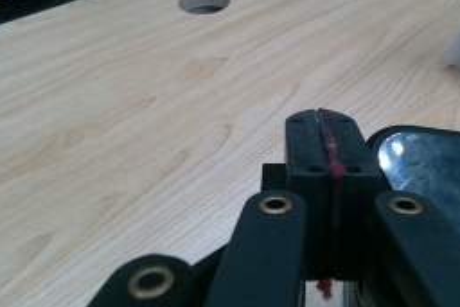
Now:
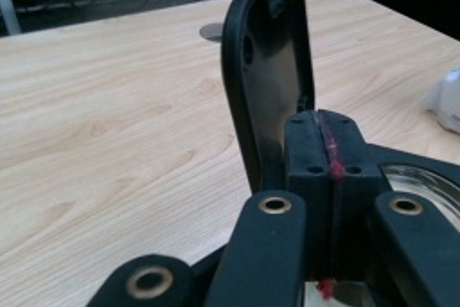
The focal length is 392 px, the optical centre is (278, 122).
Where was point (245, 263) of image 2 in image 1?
on the gripper
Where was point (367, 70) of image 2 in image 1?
[374, 27]
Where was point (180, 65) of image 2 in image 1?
[161, 47]
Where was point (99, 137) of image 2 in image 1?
[76, 147]
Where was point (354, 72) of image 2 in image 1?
[360, 30]
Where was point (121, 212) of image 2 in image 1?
[109, 239]
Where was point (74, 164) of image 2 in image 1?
[49, 184]
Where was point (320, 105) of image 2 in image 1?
[326, 74]
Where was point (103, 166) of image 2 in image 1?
[83, 182]
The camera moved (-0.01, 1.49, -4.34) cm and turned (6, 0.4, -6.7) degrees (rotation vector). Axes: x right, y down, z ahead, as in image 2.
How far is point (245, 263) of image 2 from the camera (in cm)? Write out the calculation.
Same point in image 1: it moves with the camera, so can't triangulate
Depth by eye ≈ 5.5 cm
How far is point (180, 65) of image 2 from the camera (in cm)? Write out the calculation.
Same point in image 1: (161, 47)
Lens distortion: small
Corrected for the turn = (161, 47) rotated by (-6, -0.4, 6.7) degrees = (167, 76)
Disparity in x = 167 - 180 = -13 px
Pixels from centre = 167 - 278 = -111 px
Depth = (focal length × move right - pixels from centre × move ahead) / disparity = (392 × (-0.01) - (-111) × (-4.34)) / (-13) = (-3.92 - 481.74) / (-13) = -485.66 / (-13) = 37.4 cm
